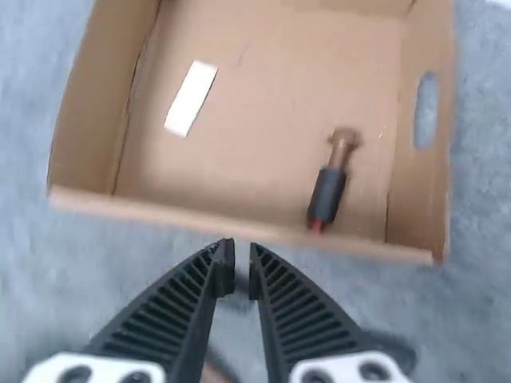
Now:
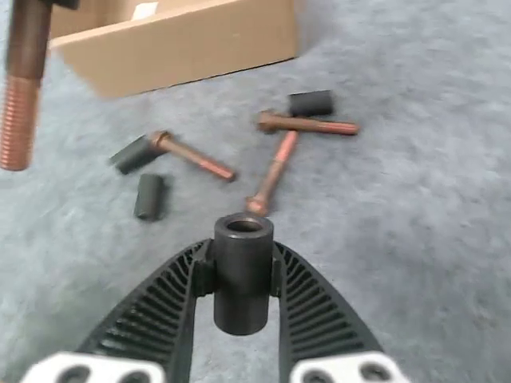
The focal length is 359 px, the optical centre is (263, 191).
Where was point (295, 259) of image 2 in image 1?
on the gripper
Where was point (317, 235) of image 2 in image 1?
out of view
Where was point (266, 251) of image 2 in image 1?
on the gripper
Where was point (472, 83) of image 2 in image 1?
out of view
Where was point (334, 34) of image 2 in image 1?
hidden
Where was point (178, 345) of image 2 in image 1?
on the gripper
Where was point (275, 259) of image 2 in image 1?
on the gripper
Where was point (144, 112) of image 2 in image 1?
[158, 261]
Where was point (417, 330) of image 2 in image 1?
out of view
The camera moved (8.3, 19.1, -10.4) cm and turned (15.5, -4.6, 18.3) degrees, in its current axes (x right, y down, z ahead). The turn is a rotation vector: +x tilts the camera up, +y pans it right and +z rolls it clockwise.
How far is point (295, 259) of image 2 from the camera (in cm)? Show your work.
Same point in image 1: it moves with the camera, so can't triangulate
Depth ~ 11.5 cm
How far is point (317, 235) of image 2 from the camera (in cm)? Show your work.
Same point in image 1: out of view, so can't triangulate
Depth ~ 24.5 cm
